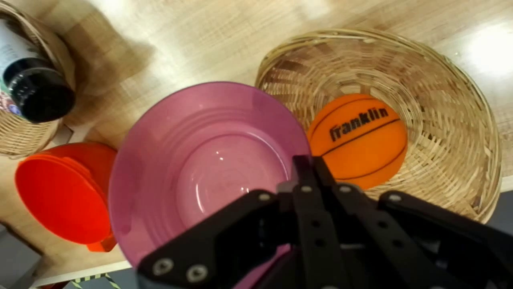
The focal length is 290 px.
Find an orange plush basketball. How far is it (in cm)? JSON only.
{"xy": [357, 131], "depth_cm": 27.4}
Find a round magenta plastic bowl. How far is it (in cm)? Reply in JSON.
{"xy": [211, 145], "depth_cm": 20.6}
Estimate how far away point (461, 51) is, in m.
0.27
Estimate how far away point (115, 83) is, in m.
0.37
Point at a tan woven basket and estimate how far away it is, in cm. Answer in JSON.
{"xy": [332, 63], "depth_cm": 28.3}
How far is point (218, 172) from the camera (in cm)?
20.7
